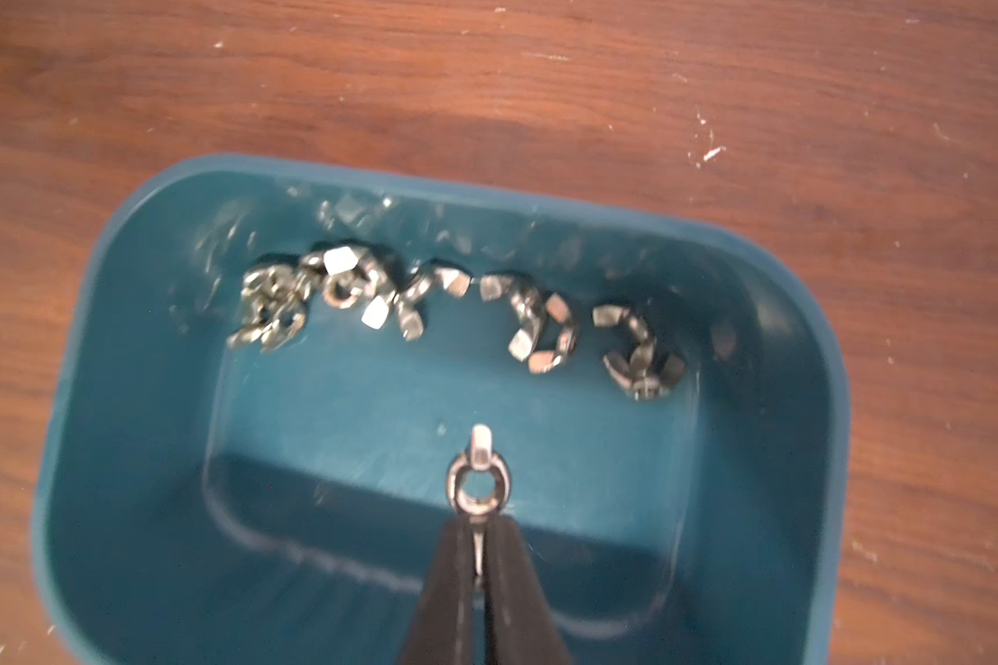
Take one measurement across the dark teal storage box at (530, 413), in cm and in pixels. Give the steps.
True size ~ 25.2 cm
Edges: (54, 408), (849, 417)
Size in pixels = sqrt((849 - 54)**2 + (417 - 408)**2) = 795 px
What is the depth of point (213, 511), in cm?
18.5
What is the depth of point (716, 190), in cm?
18.8
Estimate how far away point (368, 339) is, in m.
0.191
